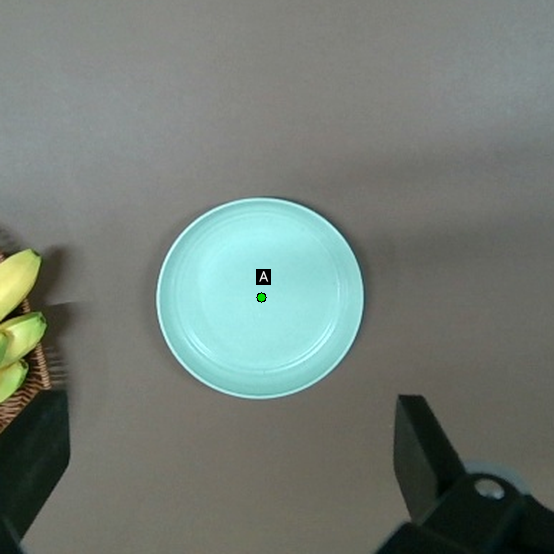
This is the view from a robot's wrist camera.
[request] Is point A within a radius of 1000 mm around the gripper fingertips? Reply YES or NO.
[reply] YES
